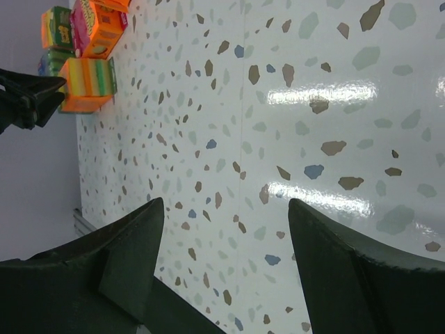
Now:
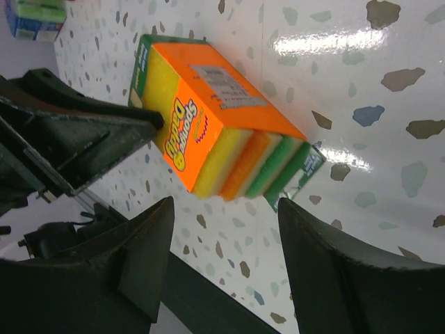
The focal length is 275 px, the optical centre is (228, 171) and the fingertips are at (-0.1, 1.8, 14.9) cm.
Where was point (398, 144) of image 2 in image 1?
[334, 193]
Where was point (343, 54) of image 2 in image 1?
[296, 128]
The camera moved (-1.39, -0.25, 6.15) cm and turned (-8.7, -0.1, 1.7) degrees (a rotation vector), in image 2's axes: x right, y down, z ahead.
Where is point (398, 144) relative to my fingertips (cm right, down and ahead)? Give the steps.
Match in image 1: (334, 193)
Lens distortion: small
With the camera's turn undone = (334, 193) rotated by (8.7, 0.1, -1.7) degrees = (335, 148)
Parallax in x = 335 - 398 = -63 px
Pixels from centre = 335 - 228 = 107 px
Depth = (focal length × move right - pixels from centre × move ahead) / parallax = (275 × (-1.39) - 107 × 6.15) / (-63) = (-382.25 - 658.05) / (-63) = -1040.3 / (-63) = 16.5 cm
Right of the camera ≈ 10.4 cm
Down from the camera ≈ -1.6 cm
From the fingertips = (right, down, depth) - fingertips = (10.4, -1.6, 16.5) - (-0.1, 1.8, 14.9) = (10.5, -3.4, 1.6) cm
If I closed now, would that point be between the fingertips? no
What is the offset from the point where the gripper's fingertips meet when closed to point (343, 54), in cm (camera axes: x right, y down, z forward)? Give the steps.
Match in image 1: (296, 128)
Lens distortion: small
With the camera's turn undone = (296, 128) rotated by (8.7, 0.1, -1.7) degrees = (297, 82)
Parallax in x = 297 - 343 = -46 px
Pixels from centre = 297 - 228 = 69 px
Depth = (focal length × move right - pixels from centre × move ahead) / parallax = (275 × (-1.39) - 69 × 6.15) / (-46) = (-382.25 - 424.35) / (-46) = -806.6 / (-46) = 17.5 cm
Right of the camera ≈ 7.5 cm
Down from the camera ≈ -7.5 cm
From the fingertips = (right, down, depth) - fingertips = (7.5, -7.5, 17.5) - (-0.1, 1.8, 14.9) = (7.6, -9.3, 2.6) cm
If I closed now, would that point be between the fingertips? no
